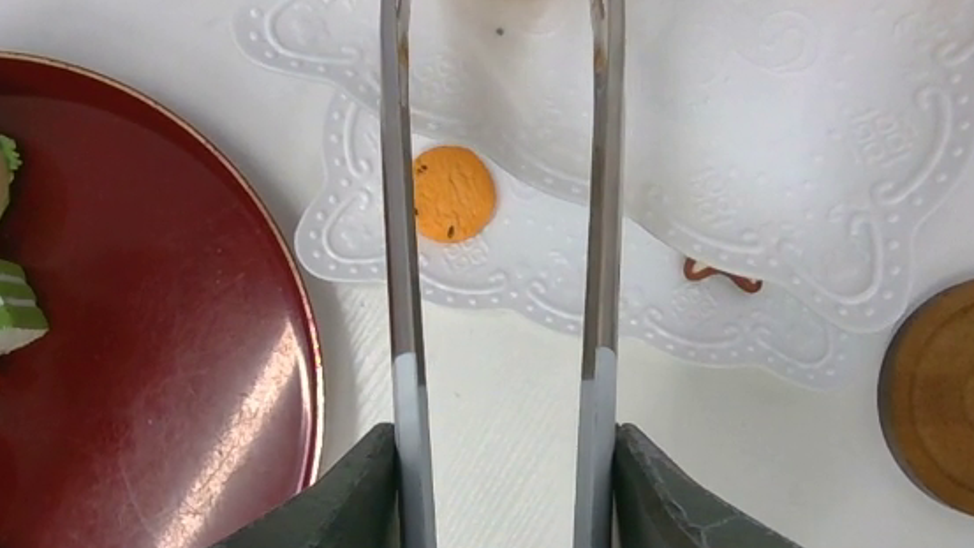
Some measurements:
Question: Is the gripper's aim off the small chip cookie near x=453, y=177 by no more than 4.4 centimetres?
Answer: no

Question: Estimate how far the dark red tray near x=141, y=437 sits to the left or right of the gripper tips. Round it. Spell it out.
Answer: left seventeen centimetres

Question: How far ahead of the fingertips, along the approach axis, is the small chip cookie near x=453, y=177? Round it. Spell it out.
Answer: nineteen centimetres

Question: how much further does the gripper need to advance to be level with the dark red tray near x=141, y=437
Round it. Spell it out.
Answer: ten centimetres

